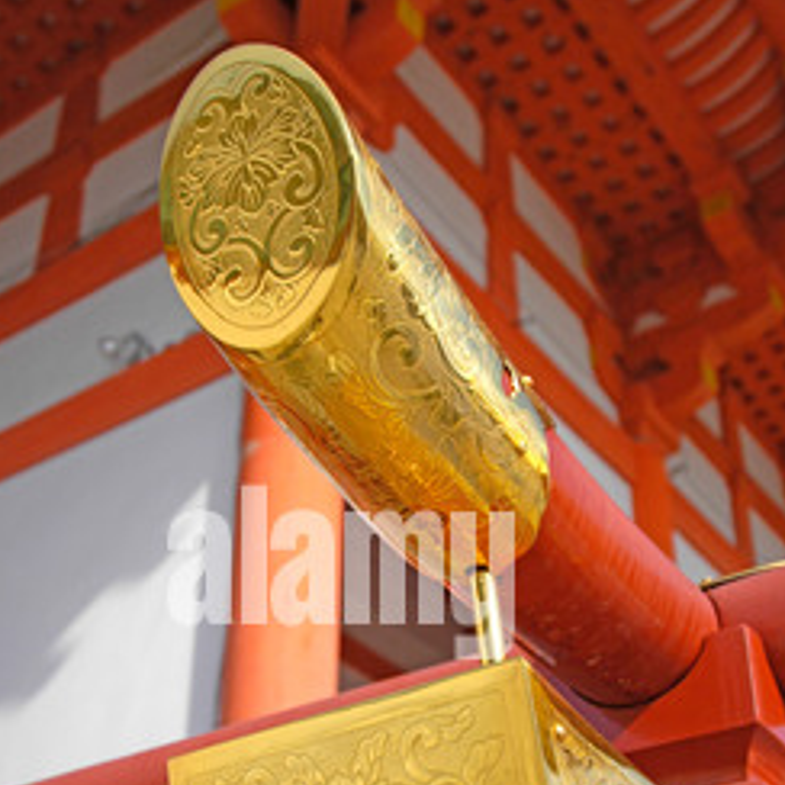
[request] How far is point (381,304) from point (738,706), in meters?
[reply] 0.361 m.
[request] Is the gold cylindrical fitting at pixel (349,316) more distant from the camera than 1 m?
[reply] No.
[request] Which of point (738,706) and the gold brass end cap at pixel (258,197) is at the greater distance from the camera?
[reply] Point (738,706).
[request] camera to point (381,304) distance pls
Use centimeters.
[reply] 83.7 cm.
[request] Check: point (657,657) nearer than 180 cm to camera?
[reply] Yes.
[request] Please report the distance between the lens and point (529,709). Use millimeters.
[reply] 823 mm.
